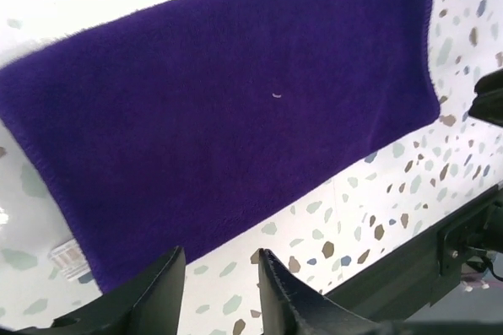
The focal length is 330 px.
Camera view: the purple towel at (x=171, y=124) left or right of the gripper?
left

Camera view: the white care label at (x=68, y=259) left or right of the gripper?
left

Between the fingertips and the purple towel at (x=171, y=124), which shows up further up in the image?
the purple towel at (x=171, y=124)

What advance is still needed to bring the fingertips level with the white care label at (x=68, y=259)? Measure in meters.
0.026m

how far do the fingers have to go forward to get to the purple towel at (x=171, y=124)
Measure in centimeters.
8.8cm

